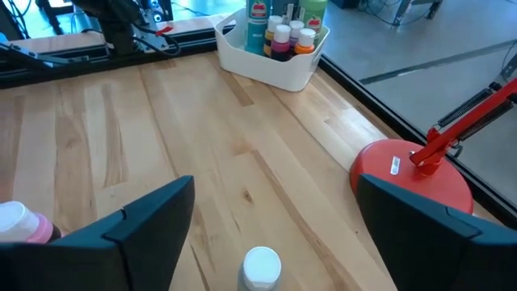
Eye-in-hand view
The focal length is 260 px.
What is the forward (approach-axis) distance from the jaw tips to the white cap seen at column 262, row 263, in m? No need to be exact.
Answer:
0.05 m.
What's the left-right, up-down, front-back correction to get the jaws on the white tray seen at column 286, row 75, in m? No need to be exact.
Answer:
The move is 0.04 m to the right, 0.00 m up and 0.39 m forward.
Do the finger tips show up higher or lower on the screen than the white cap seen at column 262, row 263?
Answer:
In the image, the finger tips appear higher than the white cap seen at column 262, row 263.
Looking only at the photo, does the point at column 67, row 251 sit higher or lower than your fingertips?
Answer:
In the photo, the point at column 67, row 251 appears lower than the fingertips.
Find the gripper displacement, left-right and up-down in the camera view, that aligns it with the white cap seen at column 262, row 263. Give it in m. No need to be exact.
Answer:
Translate 0.01 m to the left and 0.09 m down.
